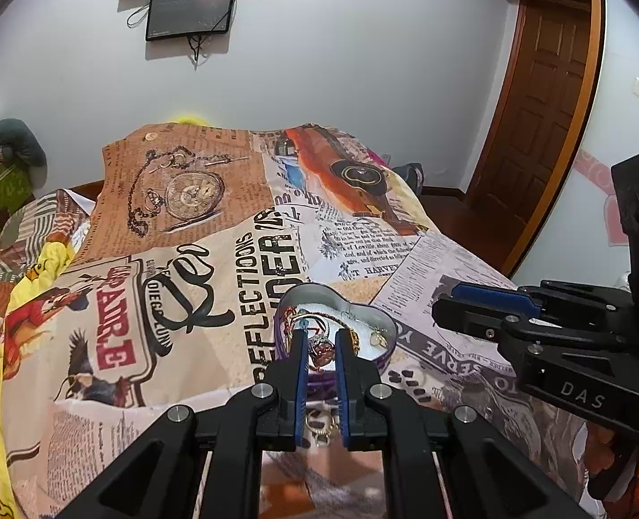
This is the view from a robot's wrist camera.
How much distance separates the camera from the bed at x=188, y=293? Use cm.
roughly 27.6 centimetres

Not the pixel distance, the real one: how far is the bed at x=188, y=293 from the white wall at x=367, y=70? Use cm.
roughly 152.5 centimetres

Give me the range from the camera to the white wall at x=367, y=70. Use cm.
roughly 125.9 centimetres

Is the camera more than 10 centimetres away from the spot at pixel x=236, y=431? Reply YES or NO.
NO

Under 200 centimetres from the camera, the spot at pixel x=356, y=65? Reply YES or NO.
YES

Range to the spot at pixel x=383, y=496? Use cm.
roughly 11.6 centimetres

